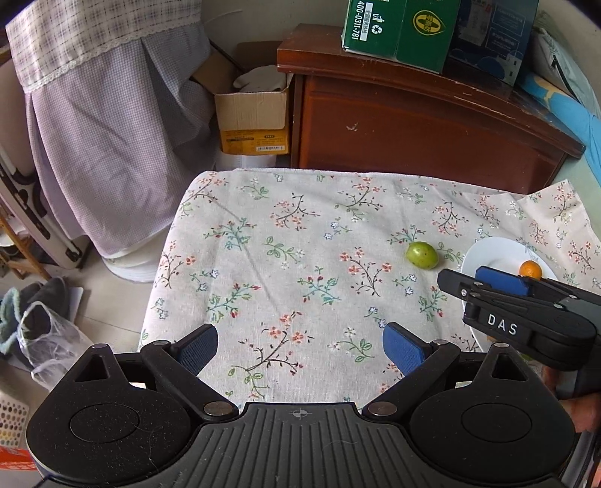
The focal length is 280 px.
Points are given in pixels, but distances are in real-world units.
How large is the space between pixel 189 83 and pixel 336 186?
308 millimetres

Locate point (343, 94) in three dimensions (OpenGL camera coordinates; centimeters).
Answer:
(5.0, 19.4, -28.5)

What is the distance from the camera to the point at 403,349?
11.1 centimetres

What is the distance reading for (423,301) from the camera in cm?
26.3

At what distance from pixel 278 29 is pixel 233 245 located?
1.917 feet

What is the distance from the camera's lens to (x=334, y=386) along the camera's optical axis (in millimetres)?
214

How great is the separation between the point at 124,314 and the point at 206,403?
648 millimetres

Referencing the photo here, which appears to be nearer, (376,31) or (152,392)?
(152,392)

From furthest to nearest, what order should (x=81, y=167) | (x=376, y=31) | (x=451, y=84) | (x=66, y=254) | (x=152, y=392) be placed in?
(x=66, y=254) → (x=81, y=167) → (x=451, y=84) → (x=376, y=31) → (x=152, y=392)

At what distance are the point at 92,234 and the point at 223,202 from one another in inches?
12.89

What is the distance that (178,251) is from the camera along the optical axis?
278mm

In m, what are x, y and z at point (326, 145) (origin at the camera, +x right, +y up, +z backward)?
(0.033, 0.151, -0.347)

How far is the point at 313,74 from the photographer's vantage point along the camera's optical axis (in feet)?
0.850

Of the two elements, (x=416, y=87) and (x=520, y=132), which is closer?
(x=416, y=87)

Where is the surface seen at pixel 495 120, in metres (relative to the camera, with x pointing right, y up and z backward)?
(0.259, 0.186, -0.274)

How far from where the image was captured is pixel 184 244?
0.931 ft

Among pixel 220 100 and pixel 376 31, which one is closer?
pixel 376 31

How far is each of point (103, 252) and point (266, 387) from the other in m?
0.476

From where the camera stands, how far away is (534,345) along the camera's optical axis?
0.355ft

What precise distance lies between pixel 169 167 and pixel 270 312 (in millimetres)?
332

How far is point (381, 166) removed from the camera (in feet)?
1.204

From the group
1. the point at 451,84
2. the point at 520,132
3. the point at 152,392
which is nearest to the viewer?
the point at 152,392

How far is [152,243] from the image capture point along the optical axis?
537 millimetres
